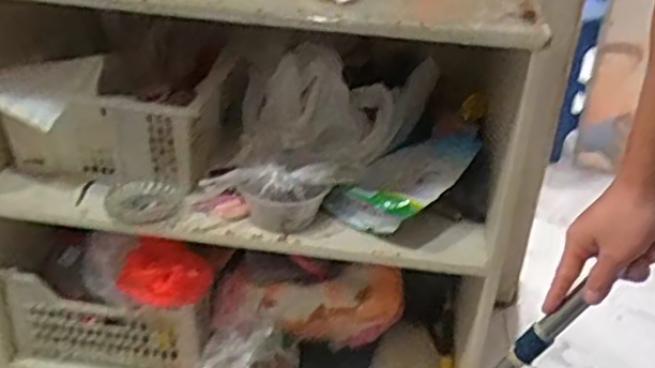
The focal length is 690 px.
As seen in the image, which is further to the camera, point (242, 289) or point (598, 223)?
point (242, 289)

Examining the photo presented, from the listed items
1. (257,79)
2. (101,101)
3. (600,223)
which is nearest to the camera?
(600,223)

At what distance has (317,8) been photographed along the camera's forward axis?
868mm

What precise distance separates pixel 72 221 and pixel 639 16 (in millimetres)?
1018

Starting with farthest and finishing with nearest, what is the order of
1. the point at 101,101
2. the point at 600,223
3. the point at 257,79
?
the point at 257,79 → the point at 101,101 → the point at 600,223

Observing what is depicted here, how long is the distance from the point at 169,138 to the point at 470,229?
0.491 meters

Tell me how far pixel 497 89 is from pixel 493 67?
0.041 m

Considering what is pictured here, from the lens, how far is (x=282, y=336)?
1.167m

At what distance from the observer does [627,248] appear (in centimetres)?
59.9

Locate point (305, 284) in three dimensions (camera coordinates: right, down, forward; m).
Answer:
(-0.041, 0.186, 1.288)

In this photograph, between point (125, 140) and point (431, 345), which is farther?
point (431, 345)

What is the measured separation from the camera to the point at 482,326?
3.497 ft

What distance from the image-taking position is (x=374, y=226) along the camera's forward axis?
103.7 cm

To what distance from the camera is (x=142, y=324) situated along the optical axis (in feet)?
3.967

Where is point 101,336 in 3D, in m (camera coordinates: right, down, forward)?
(-0.402, 0.271, 1.227)

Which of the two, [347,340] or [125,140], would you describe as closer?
[125,140]

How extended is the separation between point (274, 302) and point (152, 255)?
261 mm

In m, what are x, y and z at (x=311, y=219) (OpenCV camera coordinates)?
(-0.024, 0.055, 1.062)

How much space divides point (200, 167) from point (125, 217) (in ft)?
0.868

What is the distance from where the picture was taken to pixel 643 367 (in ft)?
5.809

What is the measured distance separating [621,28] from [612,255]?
0.764 m

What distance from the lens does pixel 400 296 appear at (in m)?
1.306

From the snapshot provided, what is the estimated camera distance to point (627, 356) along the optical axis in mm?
1774
